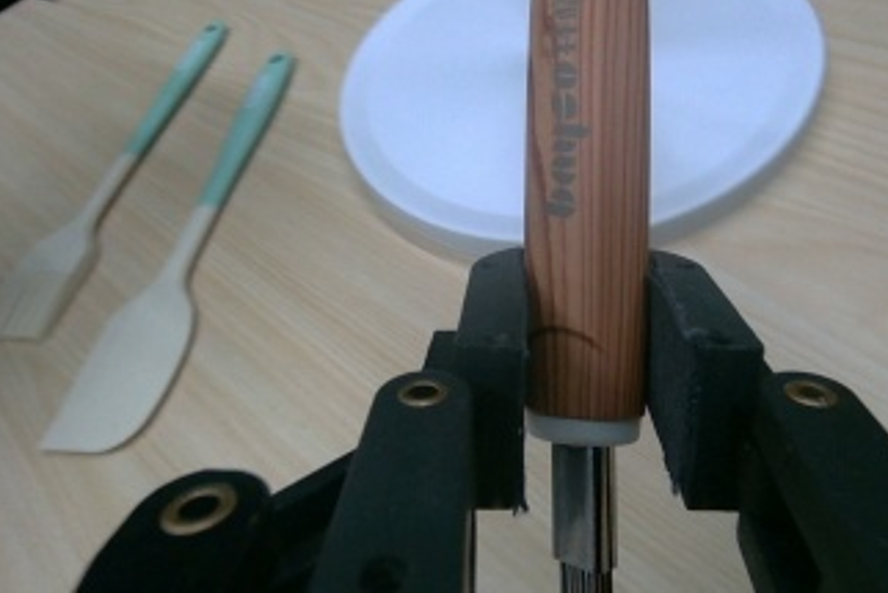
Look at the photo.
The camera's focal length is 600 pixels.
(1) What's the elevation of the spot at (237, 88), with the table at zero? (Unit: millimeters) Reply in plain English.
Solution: It's 0 millimeters up.
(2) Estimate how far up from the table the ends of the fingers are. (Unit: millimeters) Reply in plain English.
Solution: The tips are 81 millimeters up.
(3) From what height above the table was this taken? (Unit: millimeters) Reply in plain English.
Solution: The camera is at 178 millimeters.
